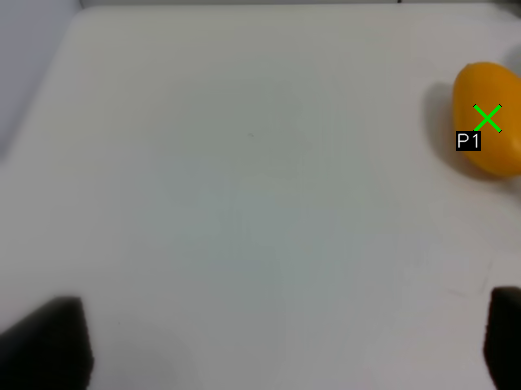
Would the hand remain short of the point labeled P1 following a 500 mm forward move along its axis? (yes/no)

no

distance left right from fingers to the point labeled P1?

201 mm to the right

